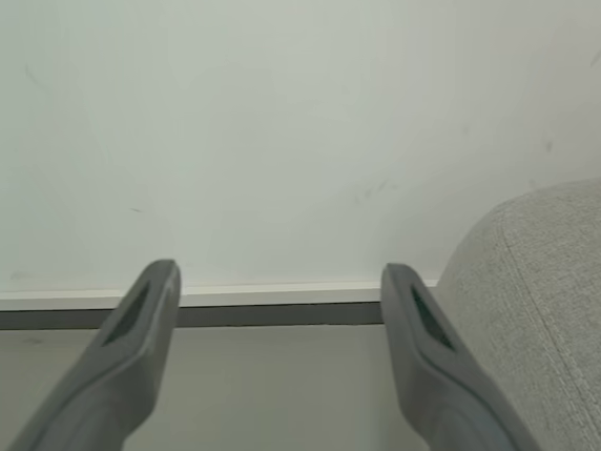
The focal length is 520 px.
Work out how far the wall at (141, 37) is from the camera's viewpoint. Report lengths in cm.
53 centimetres.
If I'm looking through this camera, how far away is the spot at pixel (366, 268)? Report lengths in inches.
26 inches.
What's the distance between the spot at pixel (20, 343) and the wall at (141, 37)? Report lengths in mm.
493 millimetres.
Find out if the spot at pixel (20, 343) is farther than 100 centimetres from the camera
No.
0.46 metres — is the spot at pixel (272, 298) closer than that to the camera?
No.
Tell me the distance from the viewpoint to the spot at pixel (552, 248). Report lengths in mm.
294 millimetres.
